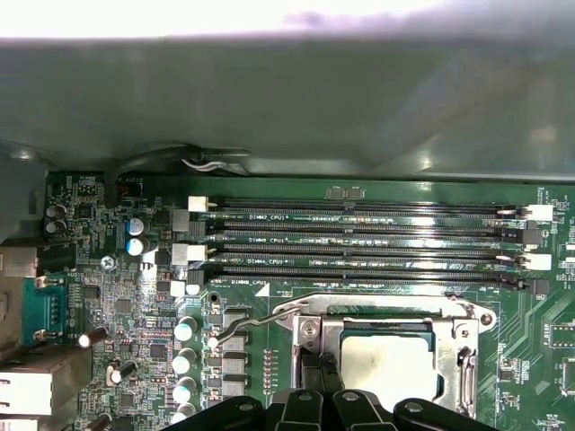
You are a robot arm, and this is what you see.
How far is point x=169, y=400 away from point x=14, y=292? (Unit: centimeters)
8.3 cm.

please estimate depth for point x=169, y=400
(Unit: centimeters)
16.6 cm.

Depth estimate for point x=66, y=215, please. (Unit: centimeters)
16.6 cm.

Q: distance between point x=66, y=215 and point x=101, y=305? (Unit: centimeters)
4.6 cm.

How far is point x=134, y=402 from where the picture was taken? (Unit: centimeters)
16.7 cm.

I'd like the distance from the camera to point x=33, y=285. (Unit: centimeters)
15.8 cm.

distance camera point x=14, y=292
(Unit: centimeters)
15.0 cm.

